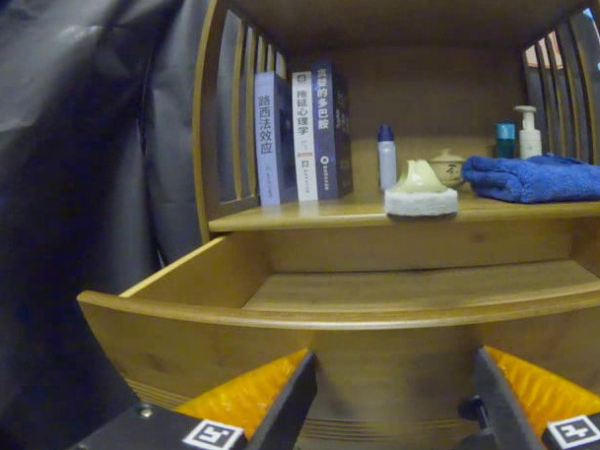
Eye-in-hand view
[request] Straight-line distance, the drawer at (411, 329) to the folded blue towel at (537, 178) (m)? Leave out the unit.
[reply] 0.30
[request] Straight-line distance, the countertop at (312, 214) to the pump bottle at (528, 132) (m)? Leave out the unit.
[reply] 0.47
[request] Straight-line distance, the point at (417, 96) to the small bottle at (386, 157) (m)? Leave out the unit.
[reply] 0.21
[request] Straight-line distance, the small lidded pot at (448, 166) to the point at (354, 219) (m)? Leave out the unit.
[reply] 0.29
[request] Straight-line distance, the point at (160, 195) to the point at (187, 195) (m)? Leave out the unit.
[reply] 0.08
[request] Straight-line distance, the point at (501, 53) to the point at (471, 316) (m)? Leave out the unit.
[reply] 0.75
